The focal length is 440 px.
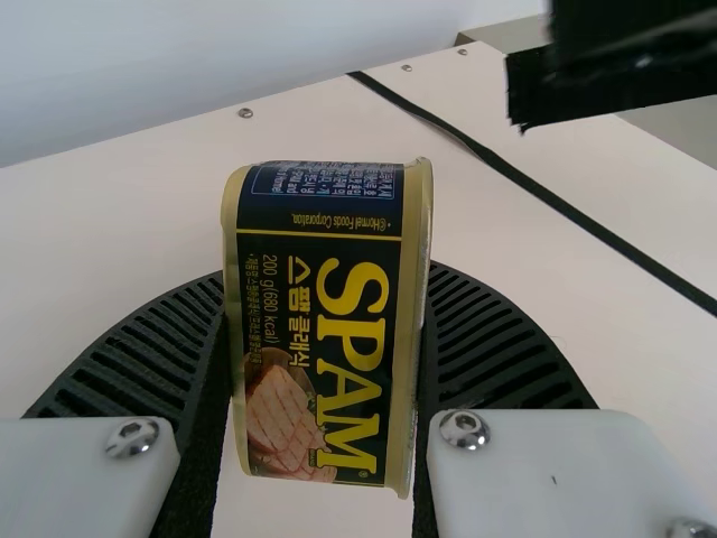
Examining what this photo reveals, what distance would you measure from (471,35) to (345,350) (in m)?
0.74

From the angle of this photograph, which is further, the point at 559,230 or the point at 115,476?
the point at 559,230

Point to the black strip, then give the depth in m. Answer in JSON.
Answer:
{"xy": [538, 191], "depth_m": 0.433}

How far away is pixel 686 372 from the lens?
316 millimetres

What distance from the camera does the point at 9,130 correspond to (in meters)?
0.35

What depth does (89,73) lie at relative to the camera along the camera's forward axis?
1.202 feet

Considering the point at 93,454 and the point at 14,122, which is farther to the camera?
the point at 14,122

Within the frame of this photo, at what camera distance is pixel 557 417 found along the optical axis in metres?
0.07

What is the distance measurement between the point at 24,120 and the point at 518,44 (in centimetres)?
69.3

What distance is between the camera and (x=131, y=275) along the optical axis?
0.923ft

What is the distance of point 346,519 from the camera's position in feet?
0.71

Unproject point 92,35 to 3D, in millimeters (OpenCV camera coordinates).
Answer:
(-216, -184, 351)

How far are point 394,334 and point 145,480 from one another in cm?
5.7

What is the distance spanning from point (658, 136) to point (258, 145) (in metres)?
0.55

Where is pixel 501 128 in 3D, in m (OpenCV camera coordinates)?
(0.165, -0.155, 0.504)

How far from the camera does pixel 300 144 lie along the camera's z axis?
0.41m

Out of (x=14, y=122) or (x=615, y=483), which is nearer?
(x=615, y=483)

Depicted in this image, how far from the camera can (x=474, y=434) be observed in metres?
0.07
